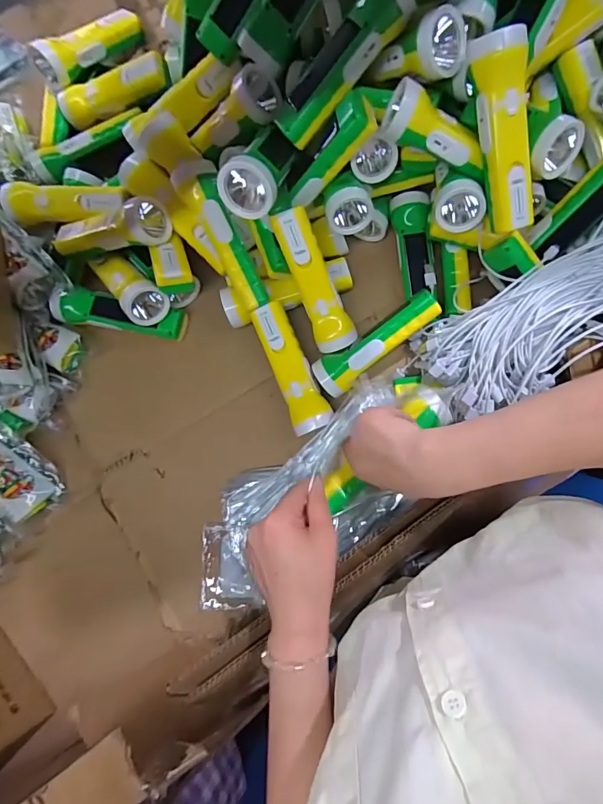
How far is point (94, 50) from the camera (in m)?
0.555
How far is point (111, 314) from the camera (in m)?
0.530
